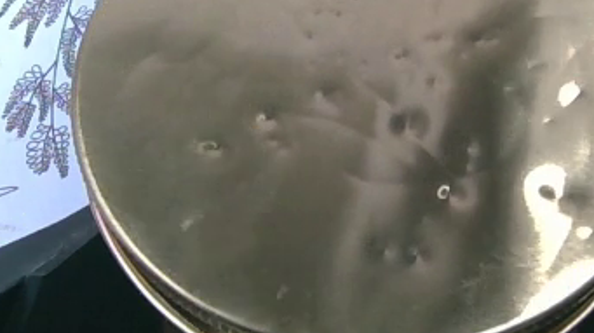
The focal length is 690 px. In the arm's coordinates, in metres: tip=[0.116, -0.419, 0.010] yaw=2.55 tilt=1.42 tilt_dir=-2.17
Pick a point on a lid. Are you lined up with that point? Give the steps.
Lid: pixel (371, 101)
Where the gripper would land, going straight down: (368, 190)
Gap right in the image ~ -0.001 m
Gap up in the image ~ -0.014 m (as if seen from straight overhead; perspective puts the point's pixel above the landing spot)
Image right, in the arm's axes = (cos(yaw), sin(yaw)) = (cos(2.55), sin(2.55)) = (-0.830, 0.558)
Image up, in the arm's axes = (-sin(yaw), cos(yaw)) = (-0.558, -0.830)
Move = gap right * image right + gap up * image up = -0.001 * (-0.830, 0.558) + (-0.014) * (-0.558, -0.830) = (0.009, 0.011) m
New position = tip + move = (0.116, -0.419) + (0.009, 0.011) = (0.125, -0.408) m
Length of the move = sqrt(0.009**2 + 0.011**2) = 0.014 m
Lined up (within 0.02 m)? 0.014 < 0.02, so yes
